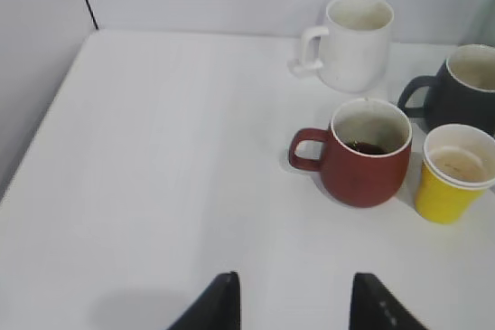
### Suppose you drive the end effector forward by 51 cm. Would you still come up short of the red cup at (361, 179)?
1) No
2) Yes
1) No

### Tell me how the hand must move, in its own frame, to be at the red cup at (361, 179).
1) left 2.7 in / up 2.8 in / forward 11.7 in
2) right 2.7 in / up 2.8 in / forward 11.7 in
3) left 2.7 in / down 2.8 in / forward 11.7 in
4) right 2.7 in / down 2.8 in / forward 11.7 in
4) right 2.7 in / down 2.8 in / forward 11.7 in

